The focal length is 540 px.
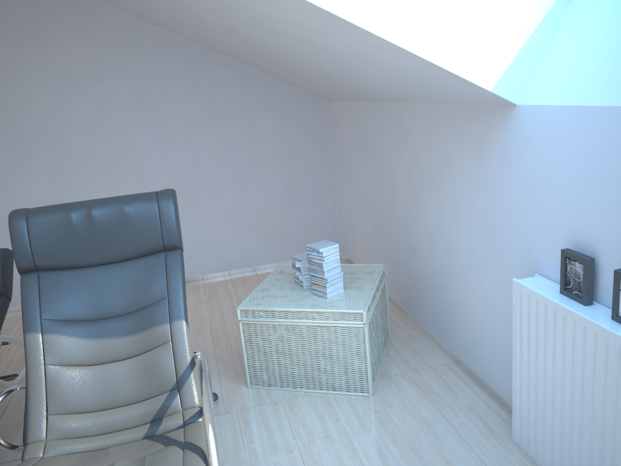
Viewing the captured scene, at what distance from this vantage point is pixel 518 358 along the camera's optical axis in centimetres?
233

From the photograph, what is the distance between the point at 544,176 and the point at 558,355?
700mm

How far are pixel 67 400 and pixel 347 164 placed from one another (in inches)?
124

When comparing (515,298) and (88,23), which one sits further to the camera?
(88,23)

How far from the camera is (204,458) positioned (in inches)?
68.4

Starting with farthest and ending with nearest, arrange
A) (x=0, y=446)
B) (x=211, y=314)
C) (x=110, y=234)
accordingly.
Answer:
1. (x=211, y=314)
2. (x=110, y=234)
3. (x=0, y=446)

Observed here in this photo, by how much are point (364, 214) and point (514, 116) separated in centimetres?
227

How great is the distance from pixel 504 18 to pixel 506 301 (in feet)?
4.17

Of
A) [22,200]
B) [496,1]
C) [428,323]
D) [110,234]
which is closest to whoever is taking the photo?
[496,1]

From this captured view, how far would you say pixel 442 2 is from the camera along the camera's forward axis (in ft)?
6.84

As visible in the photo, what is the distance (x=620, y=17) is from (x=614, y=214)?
0.70 metres

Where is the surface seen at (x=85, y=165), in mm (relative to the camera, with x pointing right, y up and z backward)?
(-1925, 579, -4608)

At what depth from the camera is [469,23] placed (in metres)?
2.13

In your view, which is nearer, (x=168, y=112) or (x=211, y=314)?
(x=211, y=314)

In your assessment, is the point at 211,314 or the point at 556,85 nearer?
the point at 556,85

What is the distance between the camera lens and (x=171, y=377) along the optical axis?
2.29 m

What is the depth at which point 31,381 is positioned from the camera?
220 cm

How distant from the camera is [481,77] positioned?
2.20m

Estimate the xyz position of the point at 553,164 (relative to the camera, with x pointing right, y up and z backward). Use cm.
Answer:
(95, 27, -210)

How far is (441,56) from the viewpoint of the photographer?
2136 mm

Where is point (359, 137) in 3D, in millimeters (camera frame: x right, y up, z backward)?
(395, 763, -4298)

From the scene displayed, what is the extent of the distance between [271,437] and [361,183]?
7.70 feet

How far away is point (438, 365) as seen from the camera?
10.4 feet
